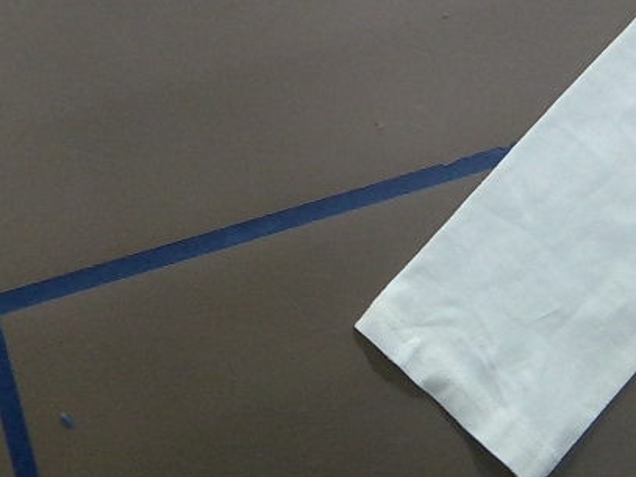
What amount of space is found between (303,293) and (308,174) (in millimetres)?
59

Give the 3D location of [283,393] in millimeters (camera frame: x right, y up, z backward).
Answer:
(-16, -74, -353)

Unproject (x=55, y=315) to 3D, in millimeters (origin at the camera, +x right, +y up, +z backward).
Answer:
(-123, -36, -349)

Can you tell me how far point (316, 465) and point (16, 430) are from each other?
13.9 centimetres

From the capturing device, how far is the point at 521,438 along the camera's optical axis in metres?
0.36

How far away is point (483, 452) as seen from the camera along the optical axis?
1.174 ft

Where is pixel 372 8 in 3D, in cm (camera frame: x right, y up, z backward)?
(2.9, 12.0, -37.5)

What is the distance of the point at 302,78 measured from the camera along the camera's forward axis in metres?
0.37

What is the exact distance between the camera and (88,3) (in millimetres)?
364

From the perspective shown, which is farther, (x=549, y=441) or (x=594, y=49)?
(x=594, y=49)

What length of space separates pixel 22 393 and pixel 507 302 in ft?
0.77

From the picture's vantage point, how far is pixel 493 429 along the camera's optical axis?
35.6 centimetres

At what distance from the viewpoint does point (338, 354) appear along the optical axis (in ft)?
1.17

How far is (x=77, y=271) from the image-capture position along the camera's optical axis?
0.35 m

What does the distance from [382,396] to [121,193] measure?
16.1 centimetres

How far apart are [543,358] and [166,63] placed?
24.0 cm

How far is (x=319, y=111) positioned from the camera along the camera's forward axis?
0.37 meters

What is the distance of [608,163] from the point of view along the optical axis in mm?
376

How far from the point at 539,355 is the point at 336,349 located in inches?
4.02
